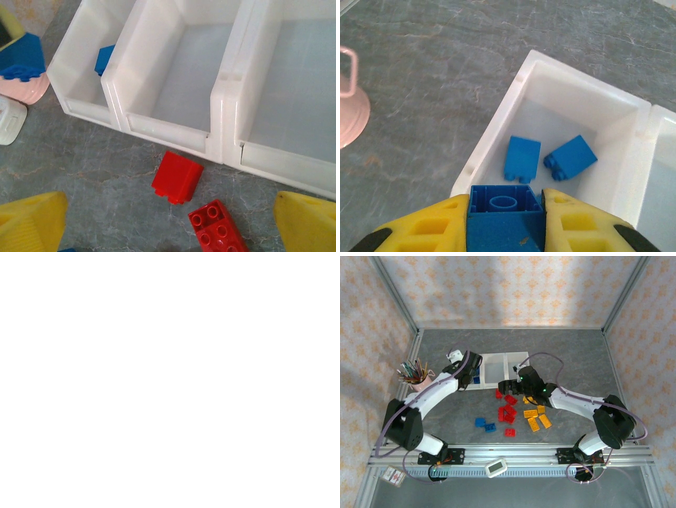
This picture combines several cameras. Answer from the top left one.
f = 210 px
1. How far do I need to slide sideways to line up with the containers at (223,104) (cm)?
About 3.7 centimetres to the right, I think.
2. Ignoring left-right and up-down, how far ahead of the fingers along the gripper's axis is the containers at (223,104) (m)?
0.067 metres forward.
